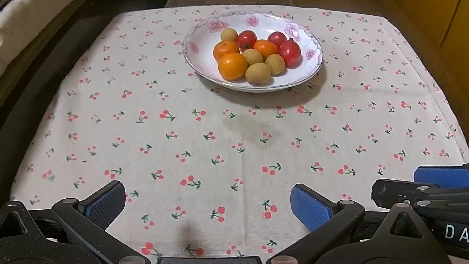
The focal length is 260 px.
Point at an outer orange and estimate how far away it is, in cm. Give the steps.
Position in the image: (232, 65)
Opposite edges: (220, 72), (246, 59)
Size in the image = √((246 - 220)² + (72 - 59)²) = 29 px
True size ≈ 3.6 cm
Distance = focal length · true size / size in the image = 260 · 3.6 / 29 = 32.3 cm
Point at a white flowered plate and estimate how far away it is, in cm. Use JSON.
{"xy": [199, 41], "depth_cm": 35.6}
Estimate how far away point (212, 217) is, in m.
0.22
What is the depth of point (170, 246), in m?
0.20
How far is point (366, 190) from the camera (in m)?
0.22
